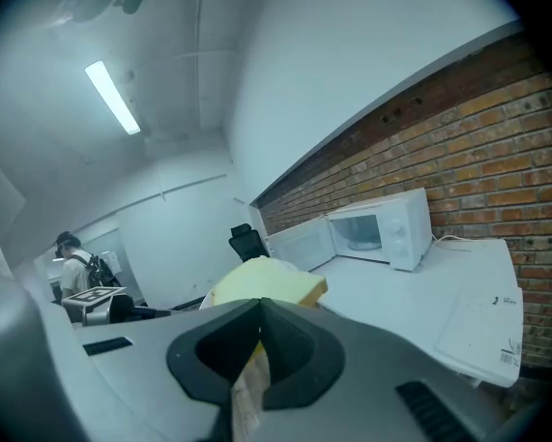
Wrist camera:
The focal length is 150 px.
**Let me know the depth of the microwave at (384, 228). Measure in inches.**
About 19.0 inches

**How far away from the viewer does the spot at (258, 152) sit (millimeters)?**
About 1639 millimeters

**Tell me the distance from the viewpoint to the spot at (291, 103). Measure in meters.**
About 0.905 meters

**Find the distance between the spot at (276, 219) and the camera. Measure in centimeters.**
About 219.2 centimeters

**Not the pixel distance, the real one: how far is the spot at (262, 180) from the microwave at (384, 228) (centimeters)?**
About 153.6 centimeters

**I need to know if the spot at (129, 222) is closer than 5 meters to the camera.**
Yes

